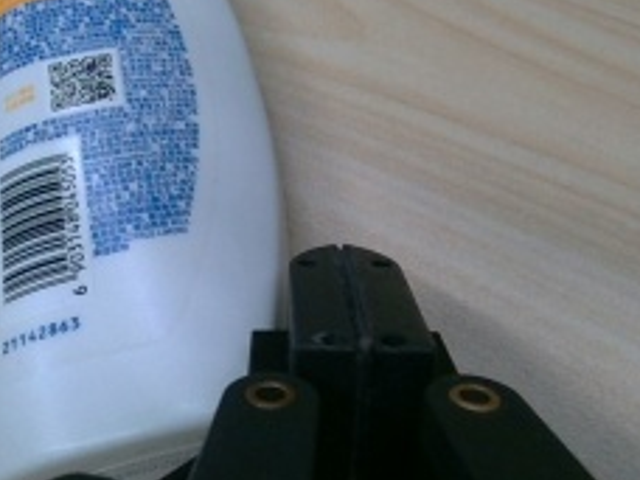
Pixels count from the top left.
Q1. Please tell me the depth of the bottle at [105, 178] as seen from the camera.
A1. 10.9 cm.

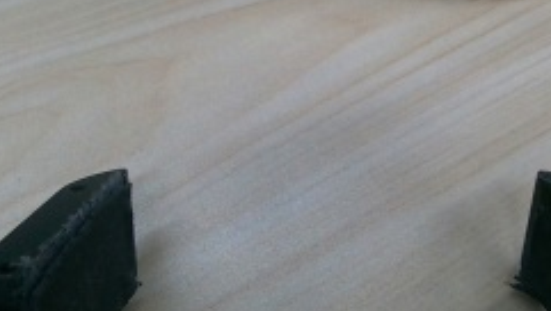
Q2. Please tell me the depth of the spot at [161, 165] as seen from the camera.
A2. 12.3 cm.

